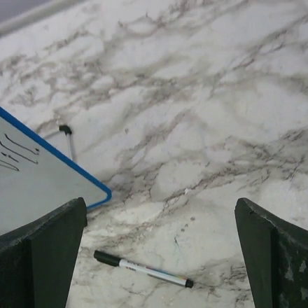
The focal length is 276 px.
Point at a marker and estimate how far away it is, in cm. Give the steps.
Location: (143, 269)
Edges: (93, 254), (192, 285)
Size in pixels = sqrt((192 - 93)^2 + (285 - 254)^2) = 104 px
Physical size: about 14.0 cm
Distance = focal length * physical size / size in pixels = 276 * 14.0 / 104 = 37.2 cm
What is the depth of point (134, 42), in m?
0.45
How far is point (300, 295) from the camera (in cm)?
7.5
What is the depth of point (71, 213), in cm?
13.0
